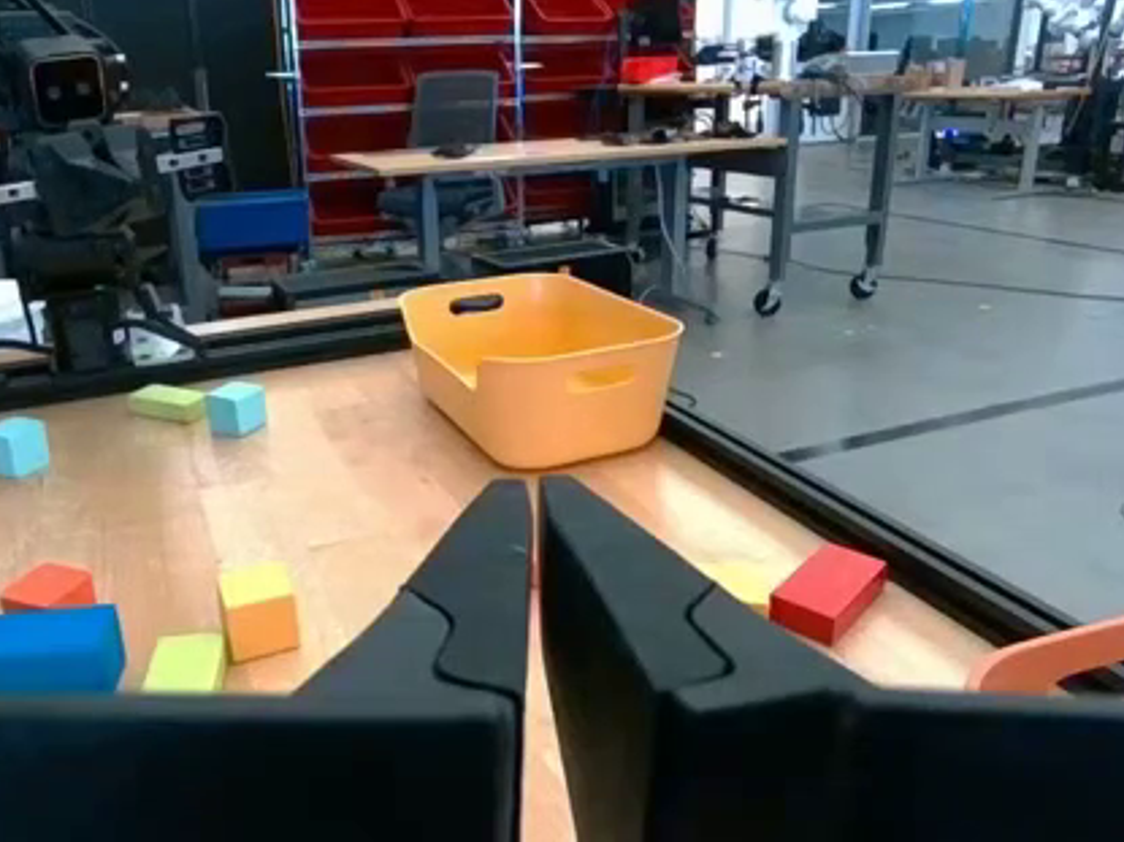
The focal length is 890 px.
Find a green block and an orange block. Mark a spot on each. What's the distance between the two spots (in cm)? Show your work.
Green block: pixel (188, 661), depth ~ 36.5 cm
Orange block: pixel (55, 586), depth ~ 40.1 cm
Difference in the image plane ~ 7.4 cm
Depth difference = 40.1 - 36.5 = 3.6 cm
Total distance = sqrt(difference in the image plane**2 + depth difference**2) = sqrt(7.4**2 + 3.6**2) = 8.2 cm
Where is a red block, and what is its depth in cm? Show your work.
Pixel: (832, 586)
Edge pixels: (799, 566), (856, 617)
Size in the image = sqrt((856 - 799)**2 + (617 - 566)**2) = 76 px
Actual size ~ 3.3 cm
Depth = focal length * actual size / size in the image = 890 * 3.3 / 76 = 38.6 cm
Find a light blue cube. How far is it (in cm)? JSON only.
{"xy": [14, 439], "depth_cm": 56.7}
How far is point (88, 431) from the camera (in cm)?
64.6
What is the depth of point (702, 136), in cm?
357.7
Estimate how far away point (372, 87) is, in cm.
396.1
